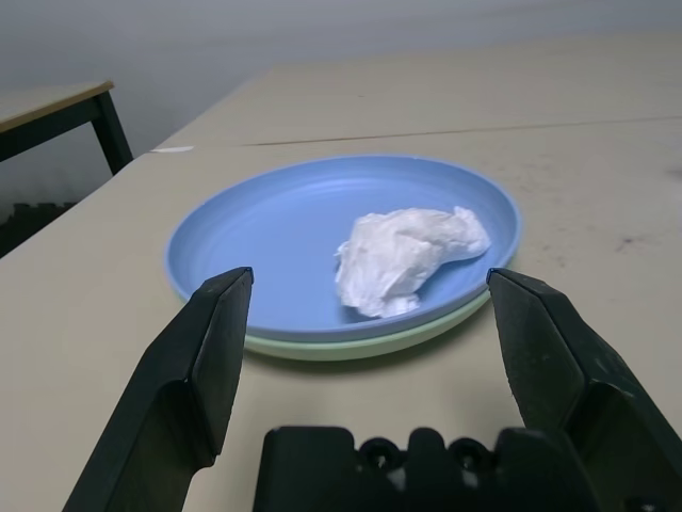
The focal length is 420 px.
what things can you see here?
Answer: a blue plate, a pale green plate, a crumpled white tissue, a beige table and the black gripper fingers.
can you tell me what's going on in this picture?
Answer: a black gripper is facing two stacked plates on a beige table, with a crumpled white tissue lying on the top one.
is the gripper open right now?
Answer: yes, it's open
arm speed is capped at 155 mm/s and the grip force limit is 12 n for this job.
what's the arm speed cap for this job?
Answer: the arm speed is capped at 155 mm/s.
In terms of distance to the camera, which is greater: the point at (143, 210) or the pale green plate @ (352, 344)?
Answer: The point at (143, 210)
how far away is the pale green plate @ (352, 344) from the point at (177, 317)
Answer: Approx. 9.1 centimetres
